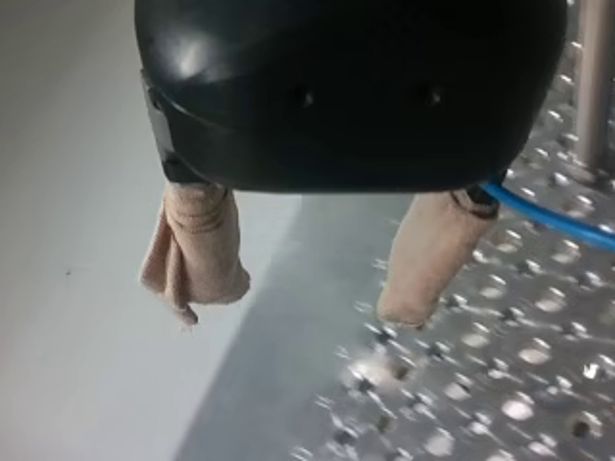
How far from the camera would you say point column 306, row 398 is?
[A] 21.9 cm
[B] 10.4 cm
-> A
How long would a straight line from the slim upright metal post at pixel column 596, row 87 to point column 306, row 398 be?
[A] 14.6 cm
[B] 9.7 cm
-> A
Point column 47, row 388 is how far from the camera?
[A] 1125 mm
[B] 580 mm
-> A
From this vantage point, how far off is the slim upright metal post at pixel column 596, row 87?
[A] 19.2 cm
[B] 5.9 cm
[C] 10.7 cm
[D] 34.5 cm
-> A
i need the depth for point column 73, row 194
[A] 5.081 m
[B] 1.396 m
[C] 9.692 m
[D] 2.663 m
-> B
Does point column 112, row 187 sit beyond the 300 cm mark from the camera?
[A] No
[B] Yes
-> A
